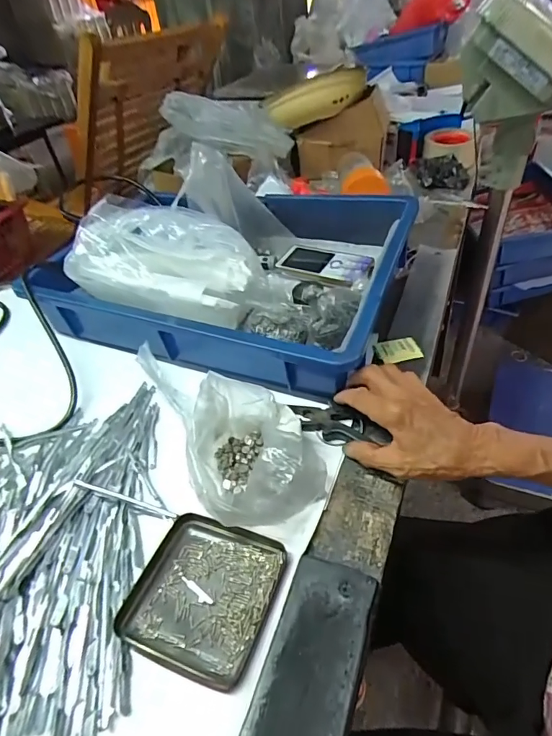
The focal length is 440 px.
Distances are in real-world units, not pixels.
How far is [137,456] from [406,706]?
2.267ft

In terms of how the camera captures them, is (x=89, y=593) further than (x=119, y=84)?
No

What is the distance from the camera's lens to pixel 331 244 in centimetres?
62.7

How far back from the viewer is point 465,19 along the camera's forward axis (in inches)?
51.91

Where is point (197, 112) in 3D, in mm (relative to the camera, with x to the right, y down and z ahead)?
(-155, -508, 897)

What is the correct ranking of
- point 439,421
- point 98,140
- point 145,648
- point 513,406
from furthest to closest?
point 98,140
point 513,406
point 439,421
point 145,648

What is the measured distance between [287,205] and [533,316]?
1.038 meters

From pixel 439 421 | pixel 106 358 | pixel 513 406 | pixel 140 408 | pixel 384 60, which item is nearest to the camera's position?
pixel 439 421

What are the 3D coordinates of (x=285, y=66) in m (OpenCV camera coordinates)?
(0.032, -1.033, 1.541)

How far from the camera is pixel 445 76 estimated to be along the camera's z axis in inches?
53.32

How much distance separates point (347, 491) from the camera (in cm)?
36.4

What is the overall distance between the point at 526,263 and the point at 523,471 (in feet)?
3.285

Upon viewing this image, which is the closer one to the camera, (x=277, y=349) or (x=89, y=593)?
(x=89, y=593)

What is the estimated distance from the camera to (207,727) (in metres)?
0.253

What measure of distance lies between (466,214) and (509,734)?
2.182 feet

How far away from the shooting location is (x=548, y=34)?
60.4 cm

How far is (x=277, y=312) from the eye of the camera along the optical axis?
476 mm

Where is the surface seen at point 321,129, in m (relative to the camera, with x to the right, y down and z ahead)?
(0.089, -0.459, 0.861)

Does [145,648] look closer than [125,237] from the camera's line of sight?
Yes

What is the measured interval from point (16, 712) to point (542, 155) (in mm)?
2515

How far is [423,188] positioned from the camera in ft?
2.696

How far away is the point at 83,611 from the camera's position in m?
0.309

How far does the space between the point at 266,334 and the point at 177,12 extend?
2006 mm
